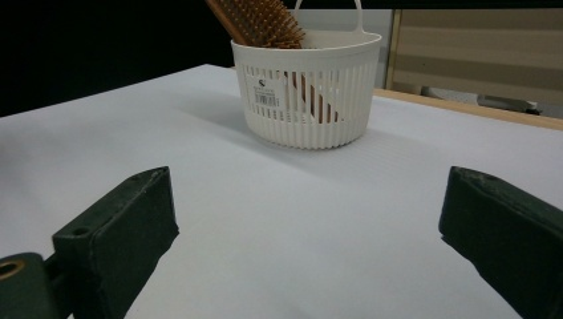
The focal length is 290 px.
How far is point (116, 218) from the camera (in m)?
0.06
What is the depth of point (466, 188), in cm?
8.1
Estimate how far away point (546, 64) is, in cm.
105.8
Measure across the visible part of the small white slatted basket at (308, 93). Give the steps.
True span ≈ 14.3 cm
Edge pixels: (244, 108), (376, 63)
Span in the image = sqrt((376 - 244)^2 + (108 - 63)^2) = 139 px
